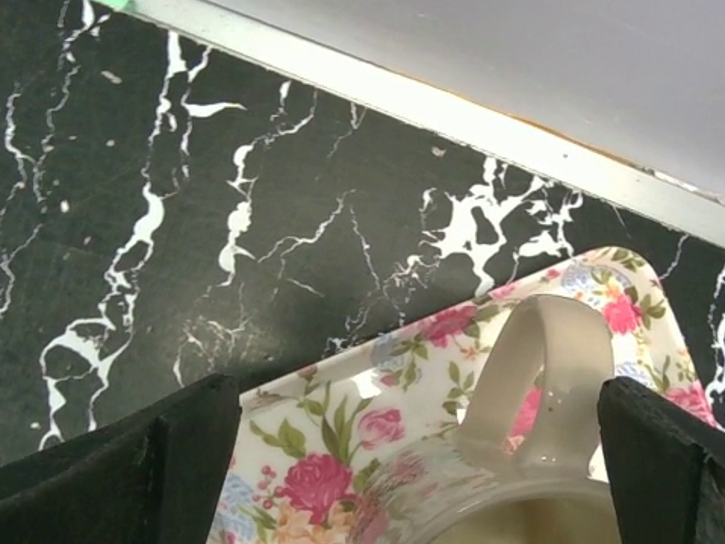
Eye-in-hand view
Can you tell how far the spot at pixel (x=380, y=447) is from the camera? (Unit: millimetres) 265 millimetres
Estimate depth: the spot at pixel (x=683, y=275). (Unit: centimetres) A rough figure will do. 29 centimetres
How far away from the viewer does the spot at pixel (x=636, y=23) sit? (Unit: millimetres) 213 millimetres
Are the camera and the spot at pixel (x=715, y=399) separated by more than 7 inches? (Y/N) Y
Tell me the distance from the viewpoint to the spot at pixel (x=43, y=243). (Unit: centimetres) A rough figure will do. 27 centimetres
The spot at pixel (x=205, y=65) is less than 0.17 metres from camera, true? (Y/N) N
